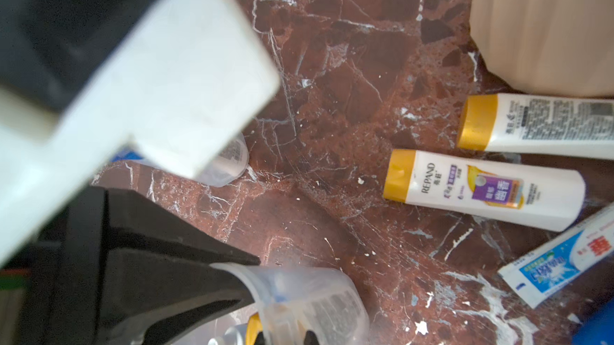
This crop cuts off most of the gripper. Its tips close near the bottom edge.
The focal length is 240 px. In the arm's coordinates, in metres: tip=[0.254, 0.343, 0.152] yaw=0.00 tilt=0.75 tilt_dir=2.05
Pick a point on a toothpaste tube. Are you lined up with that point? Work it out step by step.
Toothpaste tube: pixel (555, 263)
Going straight down, the gripper lands at: (284, 340)
Gap right in the picture ≈ 0.147 m
Gap up in the picture ≈ 0.027 m
Picture right, in the arm's axes = (cos(yaw), sin(yaw)) = (cos(0.00), sin(0.00)) = (1.000, 0.000)
Picture up, in the arm's axes = (-sin(yaw), cos(yaw)) = (0.000, 1.000)
Move = gap right * picture right + gap up * picture up = 0.147 * (1.000, 0.000) + 0.027 * (0.000, 1.000) = (0.147, 0.027) m
Target = tip + move = (0.254, 0.343) + (0.147, 0.027) = (0.401, 0.370) m
Distance to move = sqrt(0.147^2 + 0.027^2) = 0.149 m
Lined up (within 0.02 m)? 0.149 >= 0.02, so no
